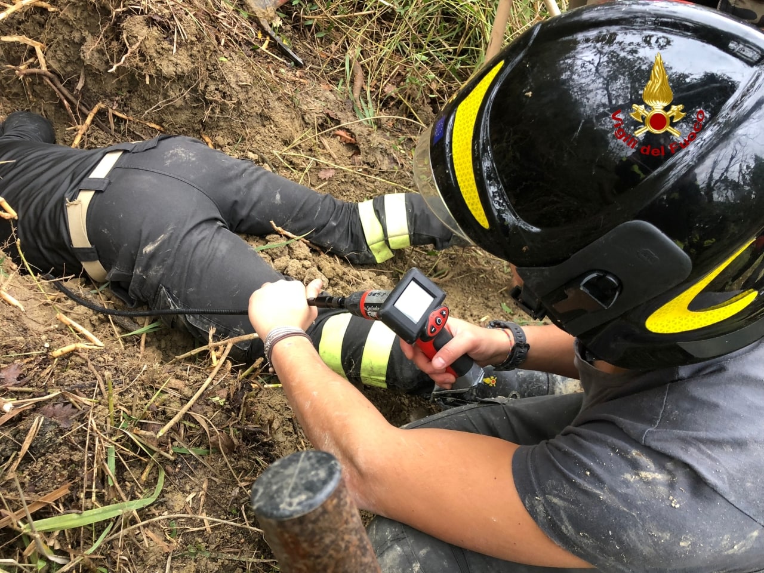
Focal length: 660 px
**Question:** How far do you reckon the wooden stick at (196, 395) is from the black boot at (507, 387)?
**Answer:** Roughly 21.3 inches.

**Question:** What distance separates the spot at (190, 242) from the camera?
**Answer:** Roughly 44.0 inches.

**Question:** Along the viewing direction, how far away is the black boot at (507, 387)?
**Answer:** Roughly 46.9 inches.

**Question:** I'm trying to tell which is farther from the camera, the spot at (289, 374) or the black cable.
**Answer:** The black cable.

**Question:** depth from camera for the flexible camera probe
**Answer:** Roughly 34.0 inches.

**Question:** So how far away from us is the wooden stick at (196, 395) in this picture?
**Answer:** Roughly 39.2 inches.

